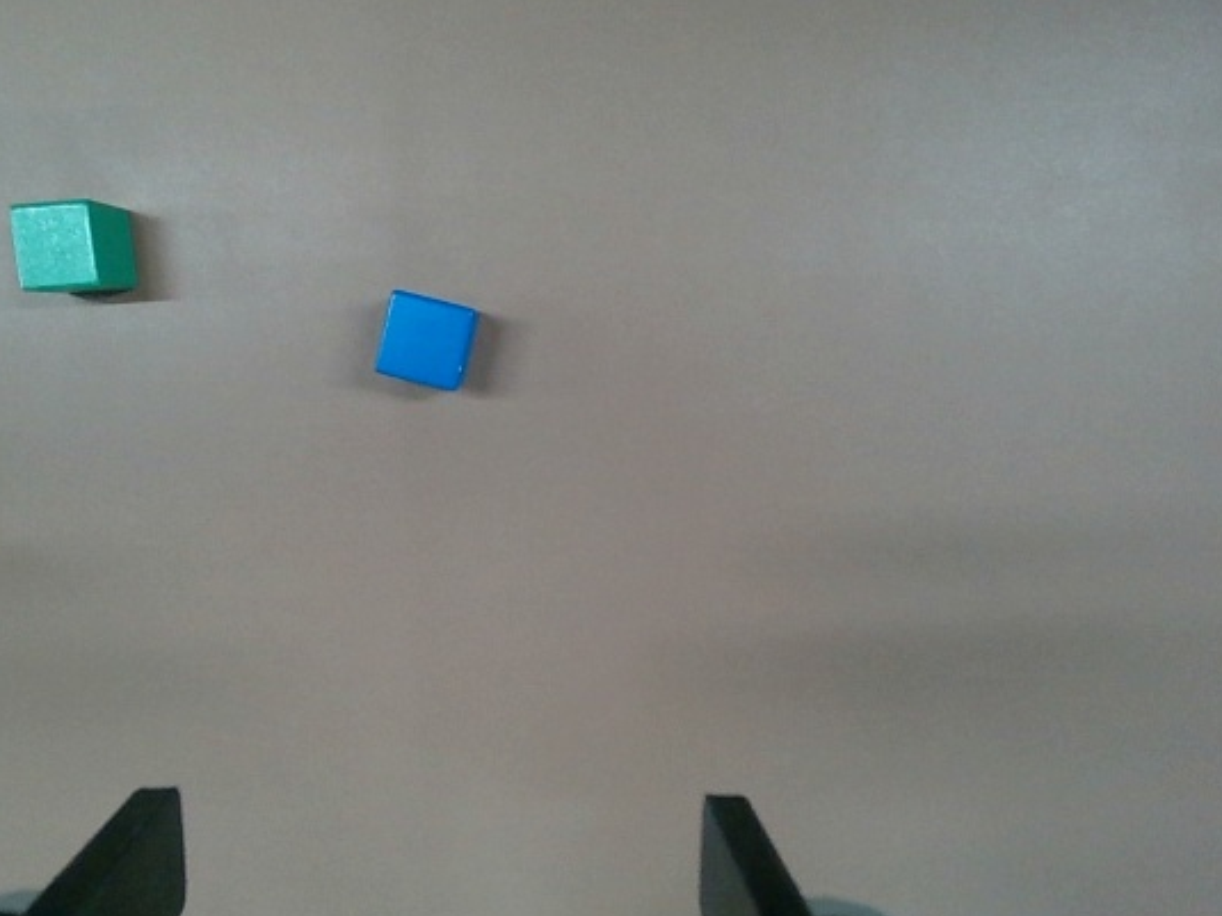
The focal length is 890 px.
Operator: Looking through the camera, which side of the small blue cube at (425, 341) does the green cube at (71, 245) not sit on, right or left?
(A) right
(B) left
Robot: (A)
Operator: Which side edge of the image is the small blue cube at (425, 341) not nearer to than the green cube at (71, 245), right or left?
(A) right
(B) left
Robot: (B)
